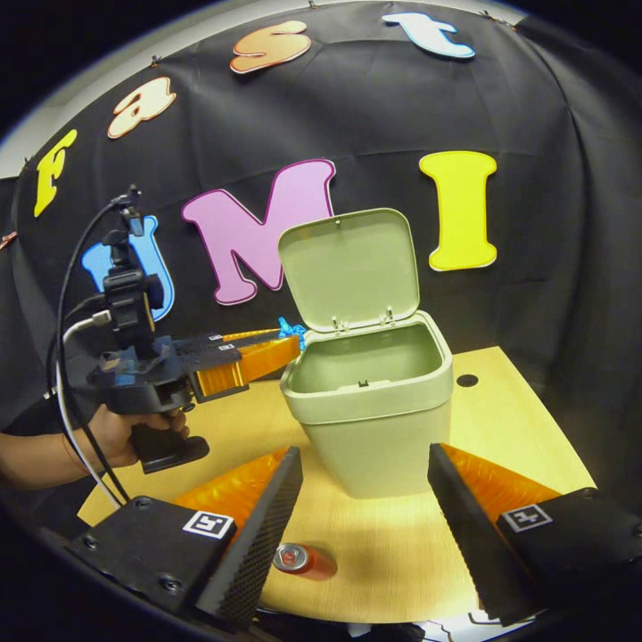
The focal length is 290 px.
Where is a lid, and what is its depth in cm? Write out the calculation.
Pixel: (346, 252)
Opposite edges: (288, 282), (415, 258)
Size in pixels = √((415 - 288)² + (282 - 258)²) = 129 px
Actual size ≈ 18.3 cm
Depth = focal length · actual size / size in pixels = 290 · 18.3 / 129 = 41.1 cm
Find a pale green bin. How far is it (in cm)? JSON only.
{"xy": [374, 415], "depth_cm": 27.8}
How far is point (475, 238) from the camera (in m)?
0.52
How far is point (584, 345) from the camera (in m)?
0.51
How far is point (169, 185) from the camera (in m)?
0.45
